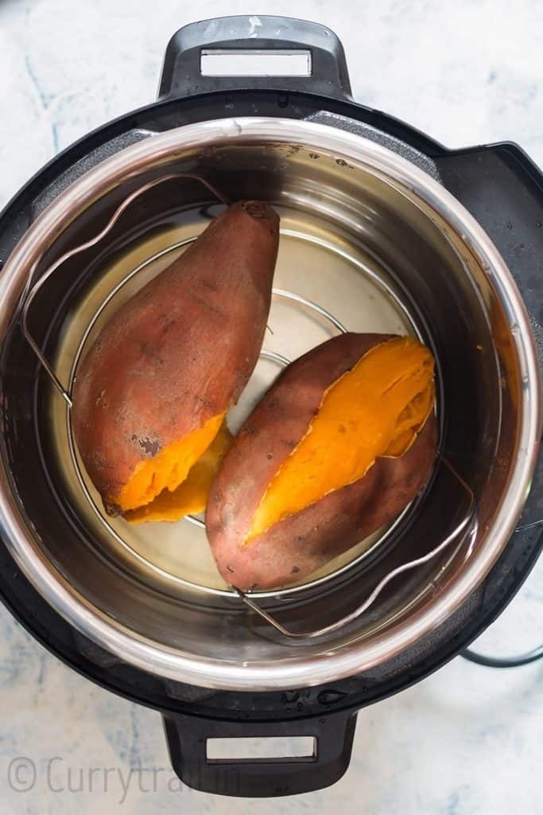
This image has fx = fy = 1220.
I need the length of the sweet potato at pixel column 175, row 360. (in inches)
Roughly 5.7 inches at its longest.

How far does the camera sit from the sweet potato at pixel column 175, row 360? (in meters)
About 0.513 meters.

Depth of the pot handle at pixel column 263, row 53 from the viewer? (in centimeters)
Close to 50.8 centimeters.

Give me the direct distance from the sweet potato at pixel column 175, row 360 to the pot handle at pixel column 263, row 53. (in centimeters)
It's about 13.3 centimeters.

